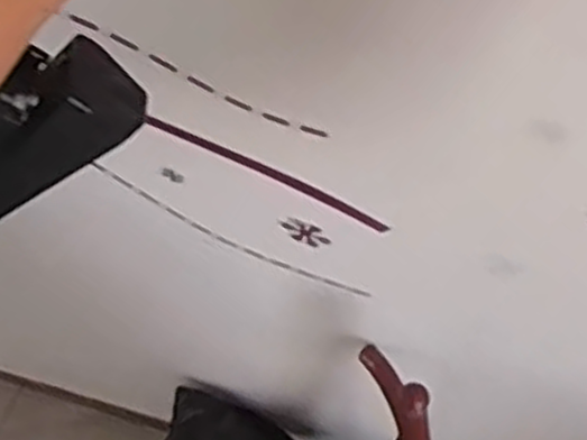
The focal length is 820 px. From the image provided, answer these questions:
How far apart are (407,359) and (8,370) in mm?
1018

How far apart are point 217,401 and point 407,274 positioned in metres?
0.554

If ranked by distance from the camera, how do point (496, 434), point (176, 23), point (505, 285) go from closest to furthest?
1. point (176, 23)
2. point (505, 285)
3. point (496, 434)

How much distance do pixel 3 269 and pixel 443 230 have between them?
120.7 centimetres

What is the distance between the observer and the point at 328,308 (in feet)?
2.544

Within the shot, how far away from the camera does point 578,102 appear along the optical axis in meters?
0.383

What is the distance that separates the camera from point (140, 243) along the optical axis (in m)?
1.544

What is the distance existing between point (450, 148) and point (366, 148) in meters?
0.055

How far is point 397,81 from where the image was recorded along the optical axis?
1.418 ft

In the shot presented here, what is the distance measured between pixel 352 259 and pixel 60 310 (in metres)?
1.071

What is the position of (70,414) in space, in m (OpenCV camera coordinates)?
(-0.398, 0.357, 1.596)

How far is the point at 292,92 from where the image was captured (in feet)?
1.557

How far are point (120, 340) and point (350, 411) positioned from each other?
0.622 meters

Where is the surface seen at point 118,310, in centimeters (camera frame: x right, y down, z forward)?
(-30.7, 16.4, 156.5)

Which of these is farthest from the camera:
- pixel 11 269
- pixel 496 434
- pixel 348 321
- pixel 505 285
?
pixel 11 269

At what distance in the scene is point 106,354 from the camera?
158.0 centimetres

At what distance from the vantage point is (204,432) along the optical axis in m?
1.127

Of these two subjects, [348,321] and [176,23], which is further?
[348,321]

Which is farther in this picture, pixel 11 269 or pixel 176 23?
pixel 11 269

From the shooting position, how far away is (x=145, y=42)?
1.583ft

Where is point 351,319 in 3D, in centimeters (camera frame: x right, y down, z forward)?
(5.7, 9.3, 77.5)

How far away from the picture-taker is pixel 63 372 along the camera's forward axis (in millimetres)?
1598
